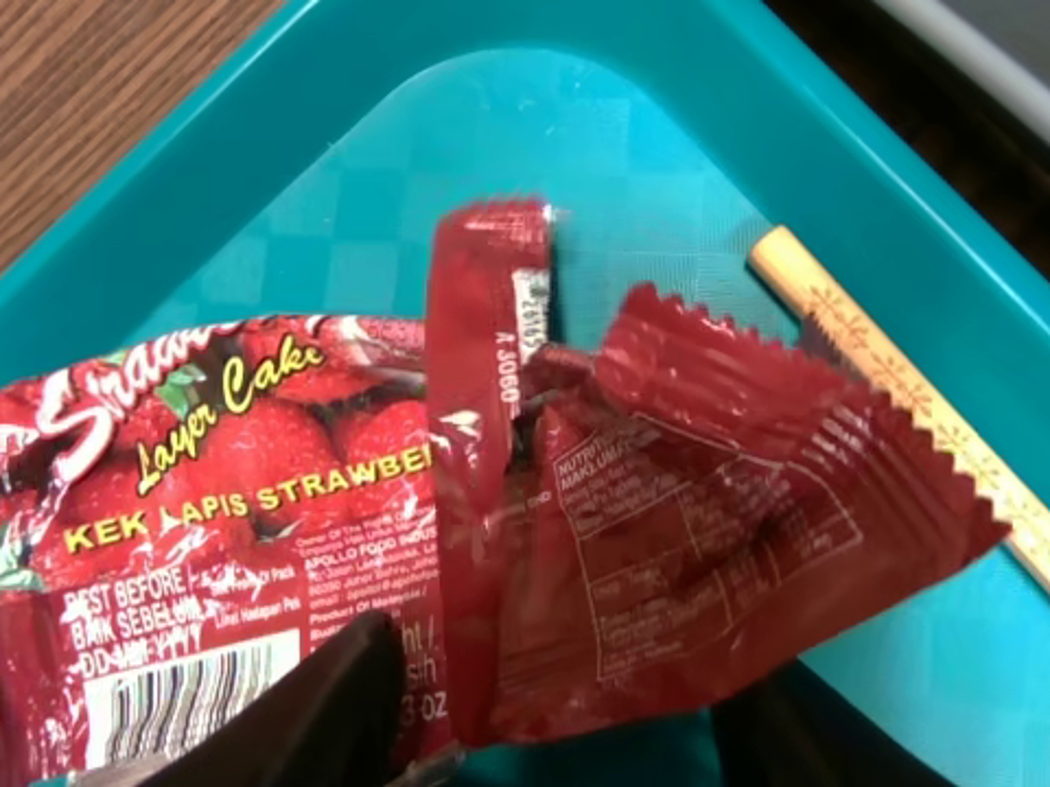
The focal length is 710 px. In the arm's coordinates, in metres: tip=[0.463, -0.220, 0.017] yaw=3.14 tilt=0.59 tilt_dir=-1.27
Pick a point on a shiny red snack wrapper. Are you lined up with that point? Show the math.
Shiny red snack wrapper: pixel (580, 482)
Spot straight below the gripper: (553, 647)
Offset right in the picture ≈ 0.006 m
Offset up in the picture ≈ 0.023 m
Picture right, in the arm's axes = (cos(yaw), sin(yaw)) = (cos(3.14), sin(3.14)) = (-1.000, 0.002)
Picture up, in the arm's axes = (-sin(yaw), cos(yaw)) = (-0.002, -1.000)
Move = offset right * picture right + offset up * picture up = 0.006 * (-1.000, 0.002) + 0.023 * (-0.002, -1.000) = (-0.006, -0.023) m
New position = tip + move = (0.463, -0.220) + (-0.006, -0.023) = (0.457, -0.243) m
Length of the move = sqrt((-0.006)^2 + (-0.023)^2) = 0.024 m
Lined up (within 0.02 m)? 0.024 >= 0.02, so no
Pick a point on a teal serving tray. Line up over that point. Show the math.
Teal serving tray: pixel (775, 197)
Spot straight below the gripper: (553, 647)
Offset right in the picture ≈ 0.031 m
Offset up in the picture ≈ 0.065 m
Picture right, in the arm's axes = (cos(yaw), sin(yaw)) = (cos(3.14), sin(3.14)) = (-1.000, 0.002)
Picture up, in the arm's axes = (-sin(yaw), cos(yaw)) = (-0.002, -1.000)
Move = offset right * picture right + offset up * picture up = 0.031 * (-1.000, 0.002) + 0.065 * (-0.002, -1.000) = (-0.031, -0.065) m
New position = tip + move = (0.463, -0.220) + (-0.031, -0.065) = (0.432, -0.285) m
Length of the move = sqrt((-0.031)^2 + (-0.065)^2) = 0.072 m
Lined up to begin with (within 0.02 m)? 0.072 >= 0.02, so no
